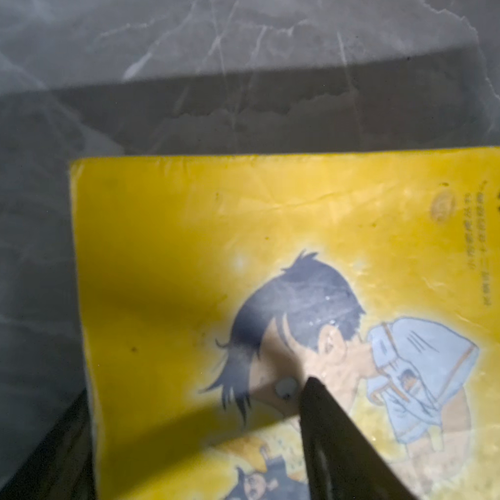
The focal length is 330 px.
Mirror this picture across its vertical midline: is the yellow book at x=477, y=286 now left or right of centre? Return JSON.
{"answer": "left"}
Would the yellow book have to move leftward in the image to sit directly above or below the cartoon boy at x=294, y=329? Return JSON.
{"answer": "yes"}
